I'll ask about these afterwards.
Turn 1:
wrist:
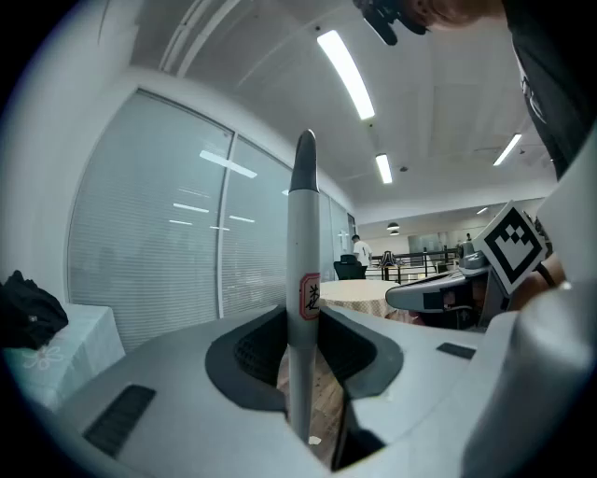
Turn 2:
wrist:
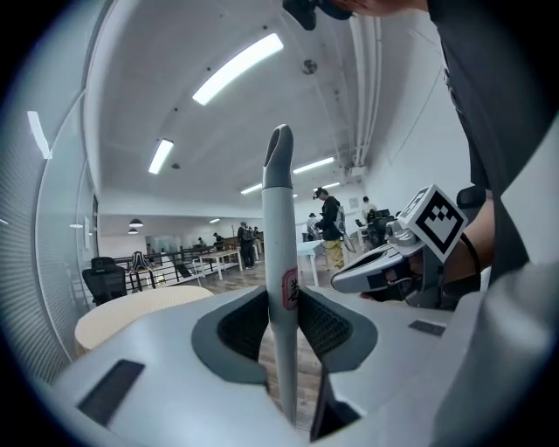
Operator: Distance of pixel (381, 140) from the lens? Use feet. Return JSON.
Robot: {"answer_ft": 8.8}
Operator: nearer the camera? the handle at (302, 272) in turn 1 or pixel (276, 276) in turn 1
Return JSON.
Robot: {"answer": "handle at (302, 272) in turn 1"}
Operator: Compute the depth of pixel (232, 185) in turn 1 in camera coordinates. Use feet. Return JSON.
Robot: {"answer_ft": 3.9}
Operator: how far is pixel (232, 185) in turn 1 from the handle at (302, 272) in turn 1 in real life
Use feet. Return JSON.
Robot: {"answer_ft": 4.5}
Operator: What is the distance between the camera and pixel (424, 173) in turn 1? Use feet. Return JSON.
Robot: {"answer_ft": 10.2}
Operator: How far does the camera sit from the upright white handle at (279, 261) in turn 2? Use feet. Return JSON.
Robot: {"answer_ft": 0.3}
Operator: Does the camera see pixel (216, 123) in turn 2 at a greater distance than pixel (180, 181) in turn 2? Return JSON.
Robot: {"answer": false}
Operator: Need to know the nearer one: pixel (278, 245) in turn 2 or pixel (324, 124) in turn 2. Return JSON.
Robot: {"answer": "pixel (278, 245) in turn 2"}
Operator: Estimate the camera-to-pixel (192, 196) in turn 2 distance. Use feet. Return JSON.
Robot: {"answer_ft": 13.0}
